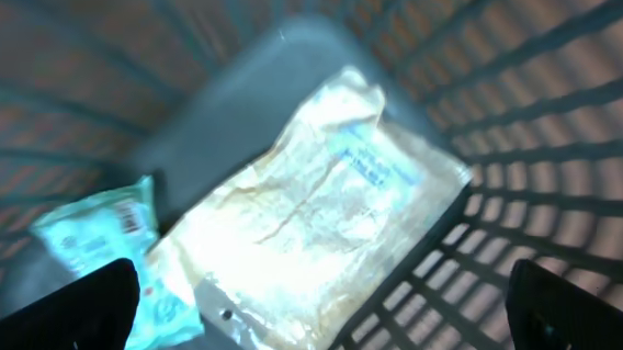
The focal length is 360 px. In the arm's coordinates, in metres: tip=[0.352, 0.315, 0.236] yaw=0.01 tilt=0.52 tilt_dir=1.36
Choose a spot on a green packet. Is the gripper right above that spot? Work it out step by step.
Green packet: at (100, 229)
Where the gripper would land: (285, 206)
Gap right in the picture ≈ -0.137 m
Gap up in the picture ≈ -0.017 m
Picture right, in the arm's axes = (cos(yaw), sin(yaw)) = (cos(0.01), sin(0.01)) = (1.000, 0.010)
Picture up, in the arm's axes = (-sin(yaw), cos(yaw)) = (-0.010, 1.000)
Move = gap right × picture right + gap up × picture up = -0.137 × (1.000, 0.010) + (-0.017) × (-0.010, 1.000) = (-0.137, -0.018) m
Target = tip + move = (0.352, 0.315) + (-0.137, -0.018) = (0.215, 0.297) m
Length of the move = √((-0.137)² + (-0.018)²) = 0.138 m
Lined up (within 0.02 m)? 0.138 ≥ 0.02, so no
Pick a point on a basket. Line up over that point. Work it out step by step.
Basket: at (509, 44)
Where the gripper would land: (285, 206)
Gap right in the picture ≈ 0.111 m
Gap up in the picture ≈ 0.096 m
Picture right, in the arm's axes = (cos(yaw), sin(yaw)) = (cos(0.01), sin(0.01)) = (1.000, 0.010)
Picture up, in the arm's axes = (-sin(yaw), cos(yaw)) = (-0.010, 1.000)
Move = gap right × picture right + gap up × picture up = 0.111 × (1.000, 0.010) + 0.096 × (-0.010, 1.000) = (0.110, 0.097) m
Target = tip + move = (0.352, 0.315) + (0.110, 0.097) = (0.462, 0.412) m
Length of the move = √(0.110² + 0.097²) = 0.147 m
Lined up already (within 0.02 m)? 0.147 ≥ 0.02, so no
